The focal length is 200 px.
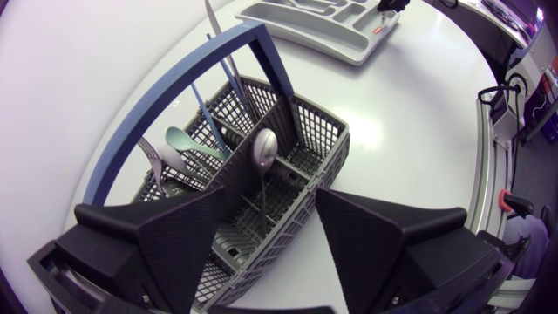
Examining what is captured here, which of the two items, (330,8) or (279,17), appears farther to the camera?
(279,17)

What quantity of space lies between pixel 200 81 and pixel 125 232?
0.447m

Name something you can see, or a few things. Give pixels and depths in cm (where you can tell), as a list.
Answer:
- teal spoon (186, 142): 20.3 cm
- blue handle (206, 114): 21.3 cm
- upright steel spoon (264, 150): 18.0 cm
- basket (323, 143)

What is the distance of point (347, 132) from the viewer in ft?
0.530

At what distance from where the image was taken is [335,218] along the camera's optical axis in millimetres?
83

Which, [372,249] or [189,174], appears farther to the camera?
[189,174]

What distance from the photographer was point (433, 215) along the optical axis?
0.142ft

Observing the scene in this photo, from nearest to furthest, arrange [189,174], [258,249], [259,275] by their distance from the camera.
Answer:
[258,249] < [259,275] < [189,174]

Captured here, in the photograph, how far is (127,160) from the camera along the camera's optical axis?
388 mm

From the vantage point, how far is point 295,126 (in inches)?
9.40

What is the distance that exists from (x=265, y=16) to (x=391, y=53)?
357 millimetres

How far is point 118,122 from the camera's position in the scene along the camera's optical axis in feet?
1.553

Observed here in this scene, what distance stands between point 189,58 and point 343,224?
0.384 ft

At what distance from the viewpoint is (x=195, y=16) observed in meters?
0.604

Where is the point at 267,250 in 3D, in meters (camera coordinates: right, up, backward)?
(-0.003, -0.086, -0.140)

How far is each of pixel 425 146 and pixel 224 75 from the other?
1.372 feet

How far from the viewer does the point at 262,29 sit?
119 mm

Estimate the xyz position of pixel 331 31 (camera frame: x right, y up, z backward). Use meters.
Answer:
(0.136, 0.248, -0.379)
